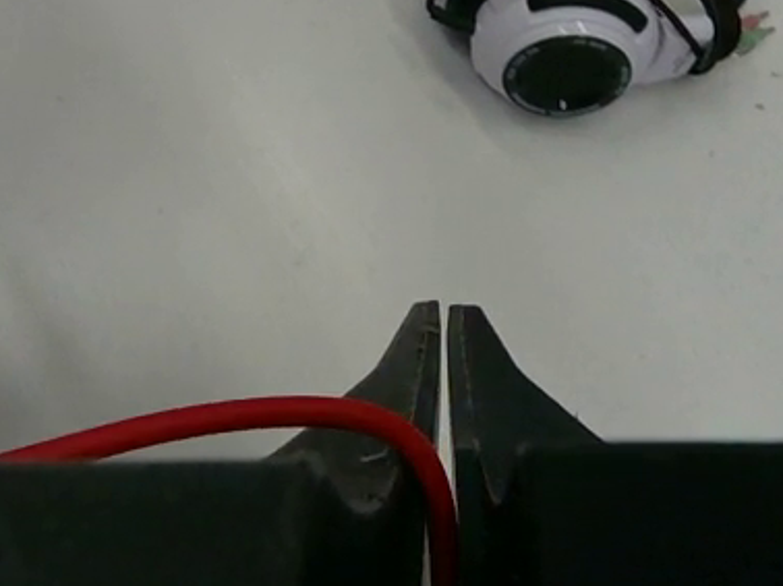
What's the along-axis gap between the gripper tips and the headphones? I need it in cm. 23.9 cm from the fingertips.
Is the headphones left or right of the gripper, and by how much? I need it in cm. Around 5.7 cm to the right.
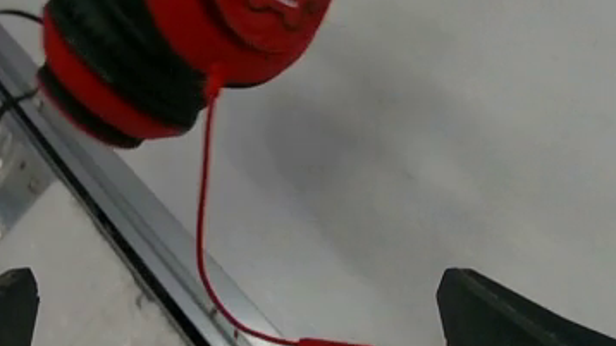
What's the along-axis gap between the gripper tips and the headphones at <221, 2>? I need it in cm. 12.3 cm from the fingertips.
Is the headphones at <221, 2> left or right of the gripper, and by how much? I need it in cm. Around 0.6 cm to the left.
